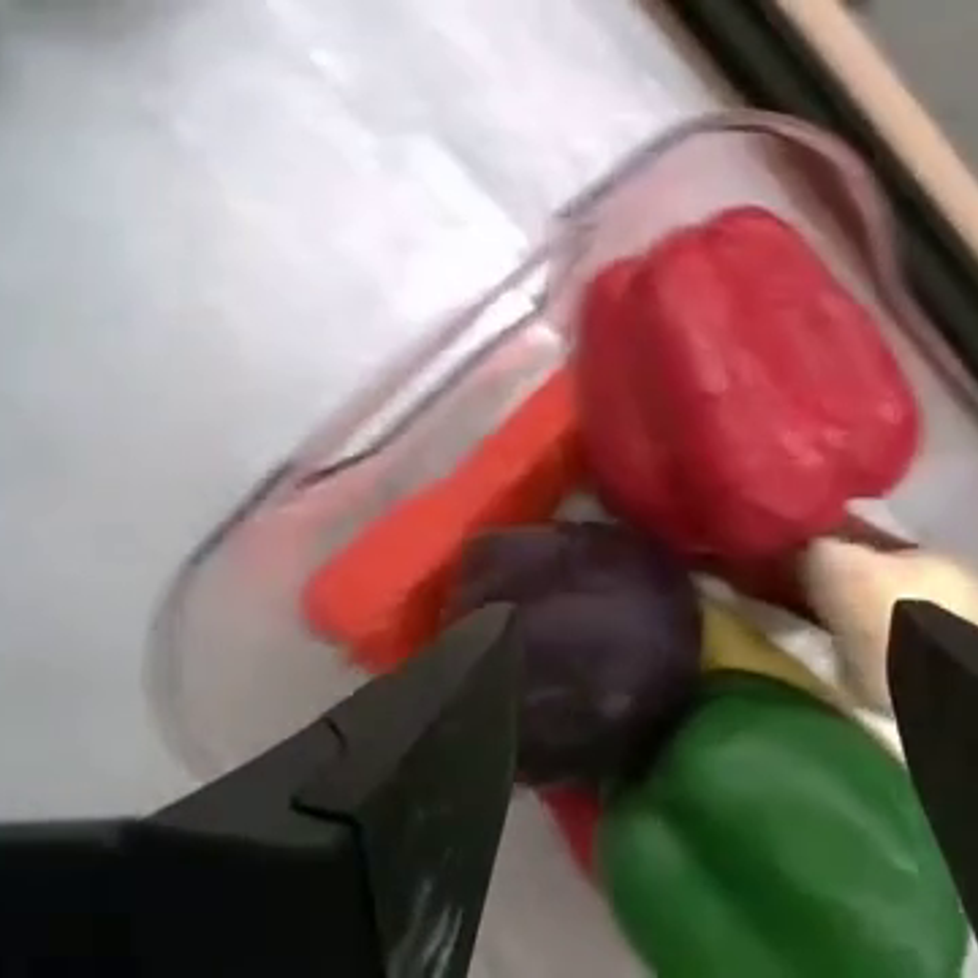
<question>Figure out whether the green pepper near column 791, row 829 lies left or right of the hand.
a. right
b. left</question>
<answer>a. right</answer>
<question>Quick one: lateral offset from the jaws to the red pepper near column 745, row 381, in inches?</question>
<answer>Right by 0.6 in</answer>
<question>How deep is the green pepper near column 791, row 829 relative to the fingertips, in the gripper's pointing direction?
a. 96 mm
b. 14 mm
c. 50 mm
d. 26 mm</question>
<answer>c. 50 mm</answer>
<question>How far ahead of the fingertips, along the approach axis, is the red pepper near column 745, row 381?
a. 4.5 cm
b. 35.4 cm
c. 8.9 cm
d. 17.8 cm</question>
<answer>c. 8.9 cm</answer>
